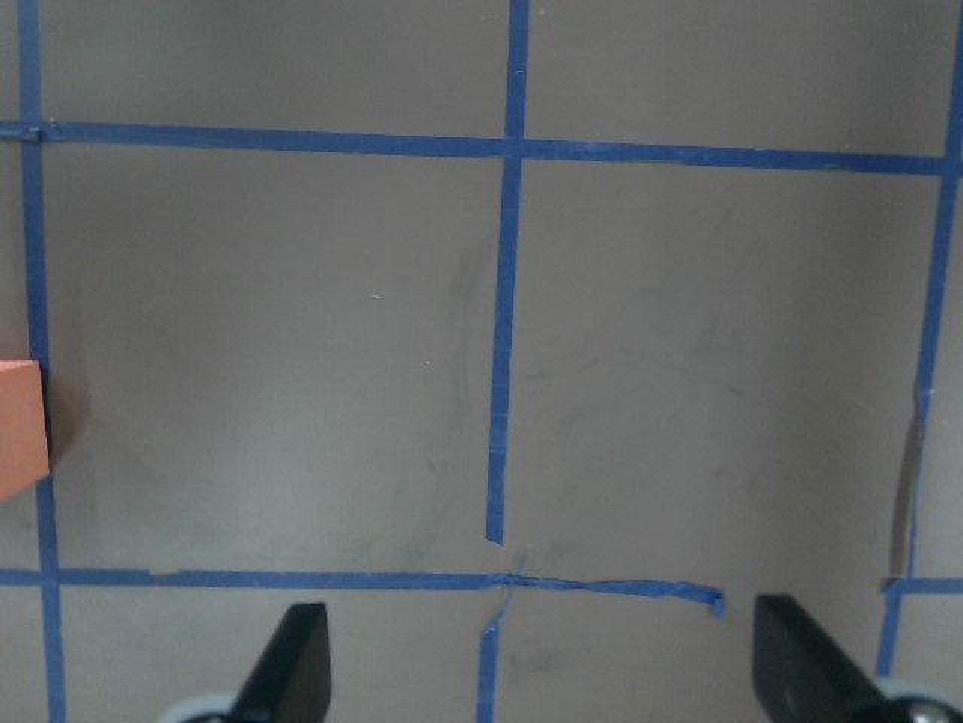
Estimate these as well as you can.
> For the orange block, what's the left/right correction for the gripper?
Left 9.7 in.
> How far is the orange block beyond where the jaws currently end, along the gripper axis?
7.6 in.
